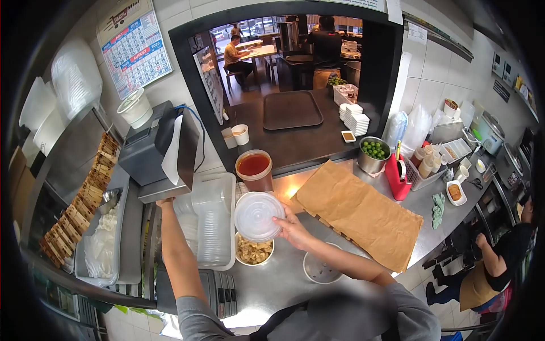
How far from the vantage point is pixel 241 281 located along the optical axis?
0.544 m

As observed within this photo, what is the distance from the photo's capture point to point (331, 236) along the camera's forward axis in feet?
1.996

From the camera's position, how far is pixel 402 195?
0.623m

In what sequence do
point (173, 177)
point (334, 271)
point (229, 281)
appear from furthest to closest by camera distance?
point (229, 281) > point (334, 271) > point (173, 177)

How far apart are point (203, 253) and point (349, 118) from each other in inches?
36.05

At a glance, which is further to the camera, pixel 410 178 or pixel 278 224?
pixel 410 178

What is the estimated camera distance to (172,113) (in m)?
0.430

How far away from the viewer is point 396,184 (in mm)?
649

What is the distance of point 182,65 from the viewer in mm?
366

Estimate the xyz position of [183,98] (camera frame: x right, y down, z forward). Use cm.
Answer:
(-29.6, -23.6, 45.3)

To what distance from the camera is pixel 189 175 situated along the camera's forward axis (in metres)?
0.420

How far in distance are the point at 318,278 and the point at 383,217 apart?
372 mm

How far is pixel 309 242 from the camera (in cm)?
39.9

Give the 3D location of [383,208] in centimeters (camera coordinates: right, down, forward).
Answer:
(44.4, 14.7, 62.8)

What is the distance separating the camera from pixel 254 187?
0.668 m

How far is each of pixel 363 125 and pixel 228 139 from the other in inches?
27.61

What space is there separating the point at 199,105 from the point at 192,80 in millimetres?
90

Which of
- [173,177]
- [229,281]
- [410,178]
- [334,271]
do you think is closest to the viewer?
[173,177]

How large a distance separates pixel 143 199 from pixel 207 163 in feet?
1.000

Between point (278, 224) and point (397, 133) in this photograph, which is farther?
point (397, 133)

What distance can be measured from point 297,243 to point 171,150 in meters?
0.388

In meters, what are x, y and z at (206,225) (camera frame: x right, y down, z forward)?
(-0.254, 0.184, 0.568)

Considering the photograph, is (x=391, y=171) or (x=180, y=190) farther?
(x=391, y=171)
